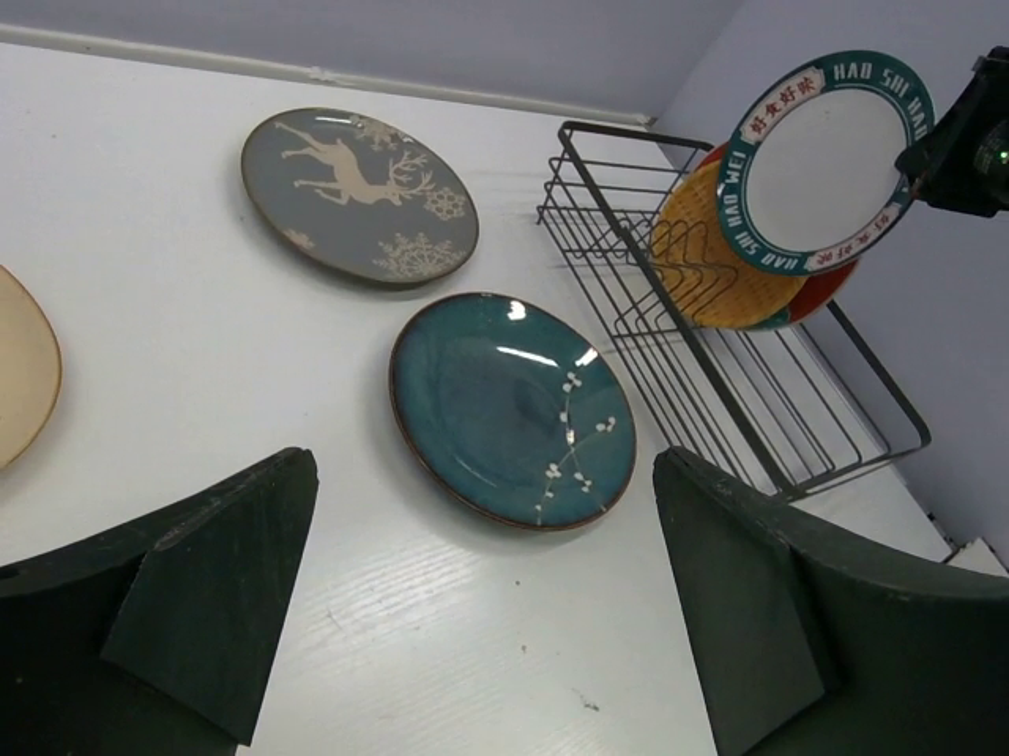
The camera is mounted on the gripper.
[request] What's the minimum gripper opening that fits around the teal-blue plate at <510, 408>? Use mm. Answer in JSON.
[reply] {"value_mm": 210}
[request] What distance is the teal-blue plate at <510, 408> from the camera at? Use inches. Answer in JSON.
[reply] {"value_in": 20}
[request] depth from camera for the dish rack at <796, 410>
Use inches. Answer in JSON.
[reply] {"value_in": 28}
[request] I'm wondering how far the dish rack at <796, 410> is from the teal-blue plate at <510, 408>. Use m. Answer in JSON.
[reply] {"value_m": 0.38}
